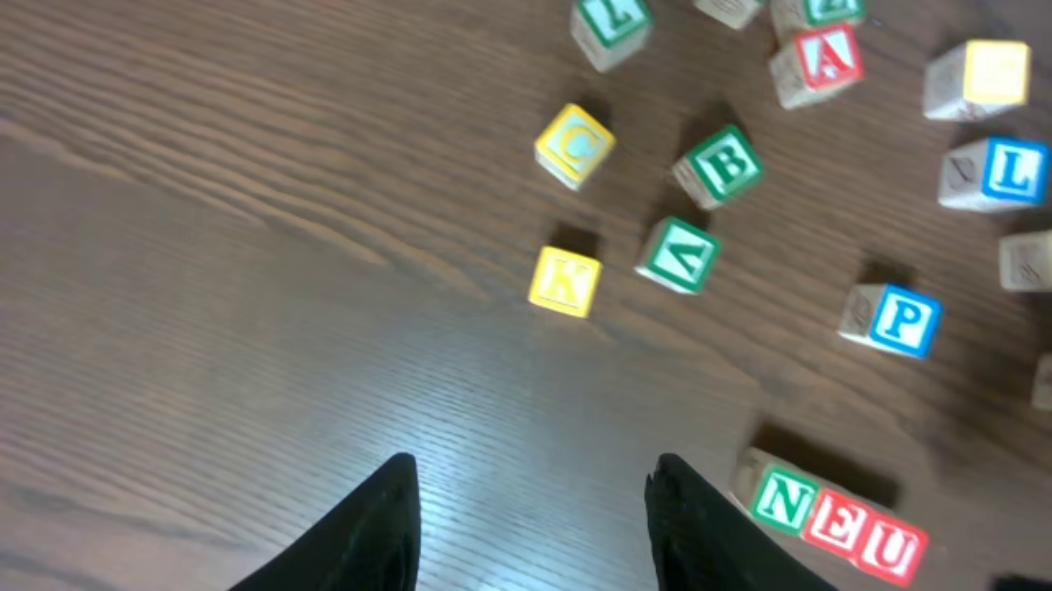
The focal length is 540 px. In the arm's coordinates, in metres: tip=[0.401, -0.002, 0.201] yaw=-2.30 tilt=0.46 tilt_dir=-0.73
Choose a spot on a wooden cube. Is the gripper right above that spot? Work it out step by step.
Wooden cube: pixel (816, 66)
Where the gripper would land: (526, 357)
Offset right in the image ~ 0.145 m
Offset up in the image ~ 0.153 m
Image right, in the arm's axes = (cos(yaw), sin(yaw)) = (cos(-2.30), sin(-2.30)) = (-0.666, -0.746)
Image up, in the arm's axes = (-sin(yaw), cos(yaw)) = (0.746, -0.666)
Move = offset right * image right + offset up * image up = 0.145 * (-0.666, -0.746) + 0.153 * (0.746, -0.666) = (0.018, -0.210) m
New position = tip + move = (0.401, -0.002) + (0.018, -0.210) = (0.419, -0.212) m
Distance to move = sqrt(0.018**2 + (-0.210)**2) = 0.211 m
Lined up (within 0.02 m)? 0.211 >= 0.02, so no
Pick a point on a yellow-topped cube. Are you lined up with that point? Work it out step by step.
Yellow-topped cube: pixel (567, 271)
Where the gripper would land: (526, 357)
Offset right in the image ~ 0.020 m
Offset up in the image ~ 0.048 m
Image right, in the arm's axes = (cos(yaw), sin(yaw)) = (cos(-2.30), sin(-2.30)) = (-0.666, -0.746)
Image up, in the arm's axes = (-sin(yaw), cos(yaw)) = (0.746, -0.666)
Move = offset right * image right + offset up * image up = 0.020 * (-0.666, -0.746) + 0.048 * (0.746, -0.666) = (0.022, -0.047) m
New position = tip + move = (0.401, -0.002) + (0.022, -0.047) = (0.423, -0.049) m
Distance to move = sqrt(0.022**2 + (-0.047)**2) = 0.052 m
Lined up (within 0.02 m)? 0.052 >= 0.02, so no
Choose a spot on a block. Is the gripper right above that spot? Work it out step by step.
Block: pixel (576, 142)
Where the gripper would land: (526, 357)
Offset right in the image ~ 0.023 m
Offset up in the image ~ 0.113 m
Image right, in the arm's axes = (cos(yaw), sin(yaw)) = (cos(-2.30), sin(-2.30)) = (-0.666, -0.746)
Image up, in the arm's axes = (-sin(yaw), cos(yaw)) = (0.746, -0.666)
Move = offset right * image right + offset up * image up = 0.023 * (-0.666, -0.746) + 0.113 * (0.746, -0.666) = (0.069, -0.092) m
New position = tip + move = (0.401, -0.002) + (0.069, -0.092) = (0.470, -0.094) m
Distance to move = sqrt(0.069**2 + (-0.092)**2) = 0.115 m
Lined up (within 0.02 m)? 0.115 >= 0.02, so no
